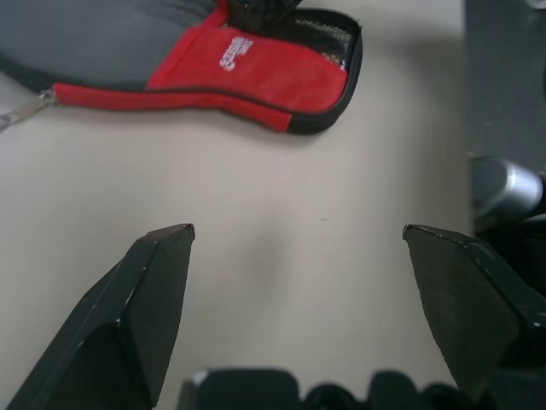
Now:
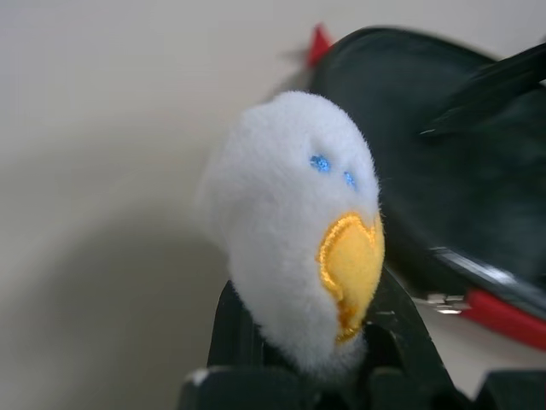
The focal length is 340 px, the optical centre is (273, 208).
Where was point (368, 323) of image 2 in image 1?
on the gripper
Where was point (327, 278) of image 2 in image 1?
out of view
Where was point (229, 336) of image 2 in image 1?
on the gripper
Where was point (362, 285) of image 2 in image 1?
out of view
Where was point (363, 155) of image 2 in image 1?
out of view
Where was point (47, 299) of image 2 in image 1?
out of view
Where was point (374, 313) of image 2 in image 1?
on the gripper
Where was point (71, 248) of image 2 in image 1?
out of view
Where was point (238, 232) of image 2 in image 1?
out of view
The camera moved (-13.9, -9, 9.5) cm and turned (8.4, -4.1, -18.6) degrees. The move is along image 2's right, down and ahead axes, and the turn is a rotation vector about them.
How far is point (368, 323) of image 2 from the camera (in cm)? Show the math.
Match in image 1: it moves with the camera, so can't triangulate
Estimated depth: about 6.2 cm
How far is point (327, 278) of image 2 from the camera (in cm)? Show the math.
Match in image 1: out of view, so can't triangulate
Estimated depth: about 5.6 cm
